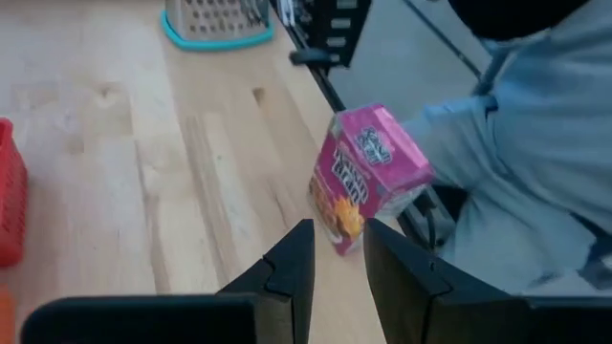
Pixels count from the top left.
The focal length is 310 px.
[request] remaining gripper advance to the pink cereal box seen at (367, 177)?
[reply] 9.3 cm
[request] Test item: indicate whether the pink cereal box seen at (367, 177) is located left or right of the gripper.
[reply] right
